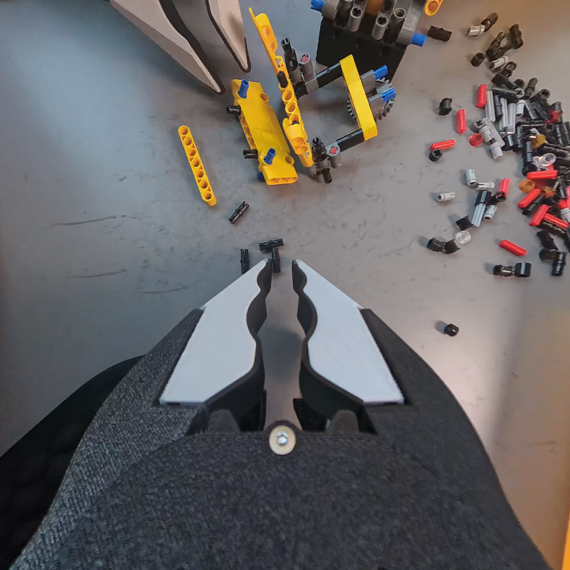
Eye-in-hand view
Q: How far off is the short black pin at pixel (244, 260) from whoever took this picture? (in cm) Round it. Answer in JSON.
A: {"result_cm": 15}
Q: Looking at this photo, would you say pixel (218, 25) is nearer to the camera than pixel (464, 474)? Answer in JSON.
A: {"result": false}
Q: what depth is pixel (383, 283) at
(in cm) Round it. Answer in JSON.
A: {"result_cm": 16}
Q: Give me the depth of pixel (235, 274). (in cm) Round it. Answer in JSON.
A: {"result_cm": 16}
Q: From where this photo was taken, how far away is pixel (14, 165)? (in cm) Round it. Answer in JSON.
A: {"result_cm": 16}
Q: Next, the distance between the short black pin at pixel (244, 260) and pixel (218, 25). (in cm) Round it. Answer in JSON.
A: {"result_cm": 13}
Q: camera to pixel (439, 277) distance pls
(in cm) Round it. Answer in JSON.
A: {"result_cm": 16}
